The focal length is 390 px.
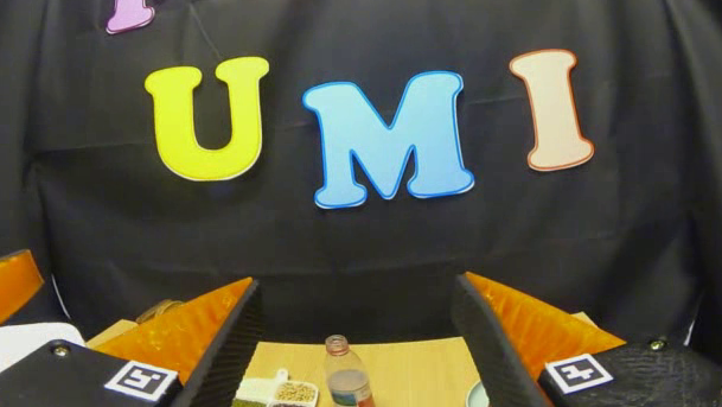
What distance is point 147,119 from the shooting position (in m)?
0.845

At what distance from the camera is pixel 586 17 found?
0.716 metres

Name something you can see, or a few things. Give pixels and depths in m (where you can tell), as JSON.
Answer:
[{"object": "bottle", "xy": [349, 379], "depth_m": 0.499}, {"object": "plate", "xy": [480, 406]}]

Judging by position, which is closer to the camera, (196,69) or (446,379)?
(446,379)

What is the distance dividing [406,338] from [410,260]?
0.782ft

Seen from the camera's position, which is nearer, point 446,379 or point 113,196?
point 446,379

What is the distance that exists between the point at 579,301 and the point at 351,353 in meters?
0.615

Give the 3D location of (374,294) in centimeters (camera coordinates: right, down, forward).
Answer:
(3.0, 24.5, 87.8)

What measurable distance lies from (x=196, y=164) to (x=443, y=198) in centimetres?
57.8

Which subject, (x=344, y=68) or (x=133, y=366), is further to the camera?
(x=344, y=68)

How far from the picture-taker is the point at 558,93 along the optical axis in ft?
2.487

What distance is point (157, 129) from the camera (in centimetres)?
84.2

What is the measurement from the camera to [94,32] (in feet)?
2.562

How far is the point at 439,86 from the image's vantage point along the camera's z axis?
0.790 metres

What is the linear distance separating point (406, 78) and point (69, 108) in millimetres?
918

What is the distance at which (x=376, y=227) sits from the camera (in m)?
0.851

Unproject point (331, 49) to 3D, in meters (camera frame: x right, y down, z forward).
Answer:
(-0.067, -0.390, 0.795)

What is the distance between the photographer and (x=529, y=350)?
0.096m
